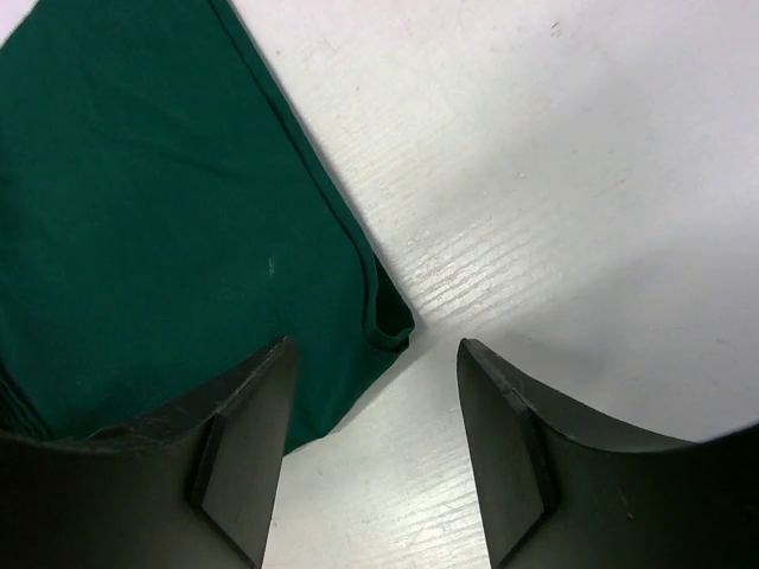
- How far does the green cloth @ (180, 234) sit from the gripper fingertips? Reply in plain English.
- Distance from the fingertips to the green cloth @ (180, 234): 143 mm.
